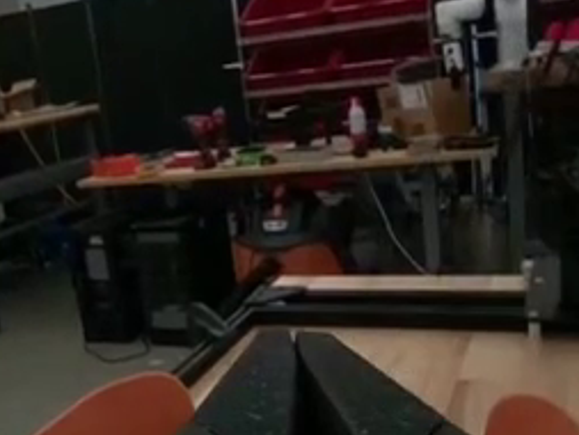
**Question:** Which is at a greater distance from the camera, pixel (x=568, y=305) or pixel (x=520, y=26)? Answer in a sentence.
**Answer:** Of the two, pixel (x=568, y=305) and pixel (x=520, y=26), the farther is pixel (x=520, y=26).

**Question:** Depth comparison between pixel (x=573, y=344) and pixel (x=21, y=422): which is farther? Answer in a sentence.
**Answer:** Comparing how far pixel (x=573, y=344) and pixel (x=21, y=422) are from the camera, the farther is pixel (x=21, y=422).

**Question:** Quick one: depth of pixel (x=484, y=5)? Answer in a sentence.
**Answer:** The estimated depth of pixel (x=484, y=5) from the camera is 8 ft.

